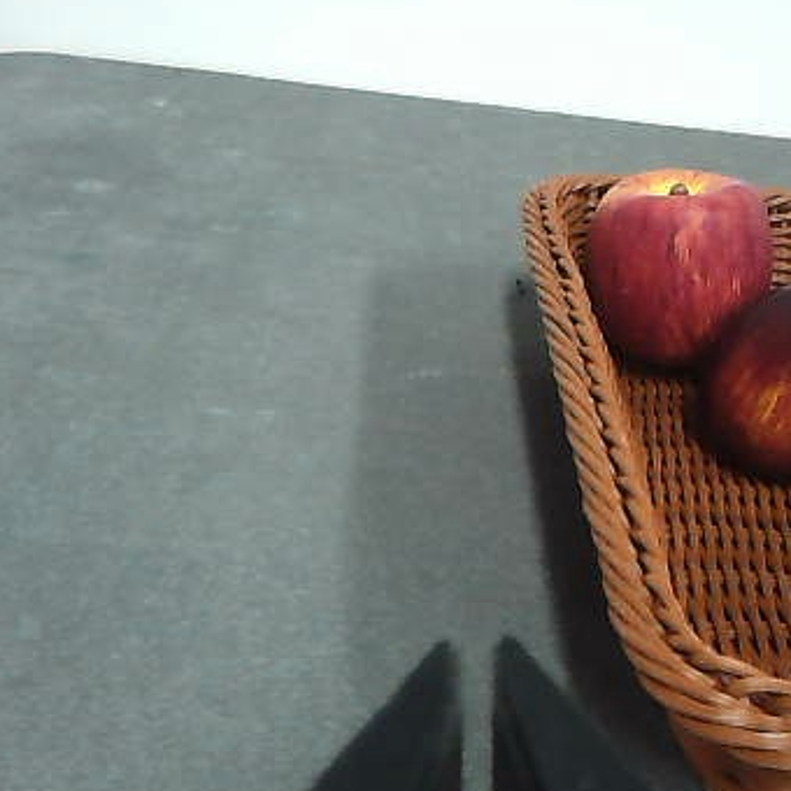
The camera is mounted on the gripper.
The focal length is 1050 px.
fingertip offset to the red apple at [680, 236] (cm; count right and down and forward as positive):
[+7, +0, +26]
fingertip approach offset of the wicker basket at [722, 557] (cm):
18
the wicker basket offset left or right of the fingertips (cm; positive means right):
+7
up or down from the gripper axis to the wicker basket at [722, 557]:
down
